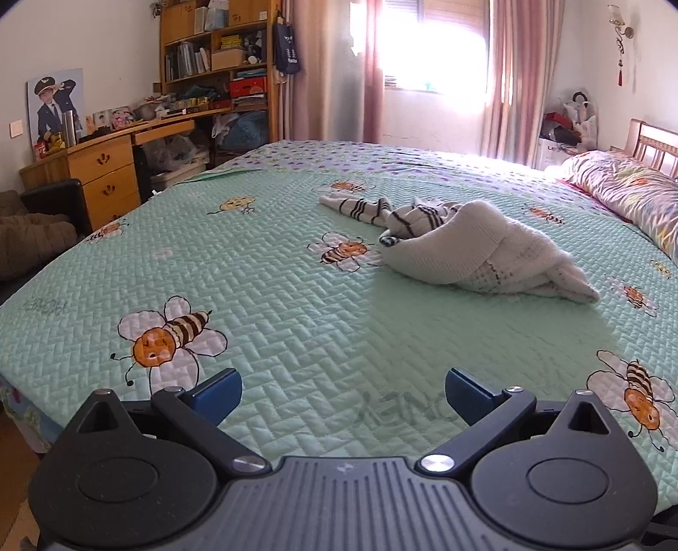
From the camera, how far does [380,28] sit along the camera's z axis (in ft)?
6.35

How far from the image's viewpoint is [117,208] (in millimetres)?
1285

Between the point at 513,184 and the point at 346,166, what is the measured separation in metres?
0.68

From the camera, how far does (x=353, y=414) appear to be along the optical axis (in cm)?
27.6

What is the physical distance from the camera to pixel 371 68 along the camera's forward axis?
2.09m

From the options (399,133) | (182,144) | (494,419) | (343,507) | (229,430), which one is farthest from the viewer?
(399,133)

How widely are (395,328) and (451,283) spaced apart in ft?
0.41

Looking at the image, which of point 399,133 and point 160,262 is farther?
point 399,133

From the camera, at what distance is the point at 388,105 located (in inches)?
90.89

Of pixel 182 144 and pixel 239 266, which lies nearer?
pixel 239 266

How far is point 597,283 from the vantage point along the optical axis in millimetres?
483

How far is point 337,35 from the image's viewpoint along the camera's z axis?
1.96 metres

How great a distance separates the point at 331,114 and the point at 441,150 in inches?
36.44

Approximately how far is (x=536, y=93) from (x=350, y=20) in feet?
5.01

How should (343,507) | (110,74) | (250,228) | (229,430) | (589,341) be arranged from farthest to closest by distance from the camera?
(110,74) > (250,228) > (589,341) > (229,430) > (343,507)

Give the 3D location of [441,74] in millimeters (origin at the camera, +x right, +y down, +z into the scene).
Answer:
(930, -1875, 2454)

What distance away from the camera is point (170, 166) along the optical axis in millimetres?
1920

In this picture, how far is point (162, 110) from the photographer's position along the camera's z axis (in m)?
1.80

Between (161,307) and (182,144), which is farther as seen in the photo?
(182,144)

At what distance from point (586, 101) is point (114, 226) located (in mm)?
3095

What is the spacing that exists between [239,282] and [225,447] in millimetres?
416

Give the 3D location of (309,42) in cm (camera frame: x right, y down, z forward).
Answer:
(-22.8, -178.8, 198.5)

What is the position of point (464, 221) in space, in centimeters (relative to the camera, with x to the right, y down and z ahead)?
(17.5, -7.7, 42.5)
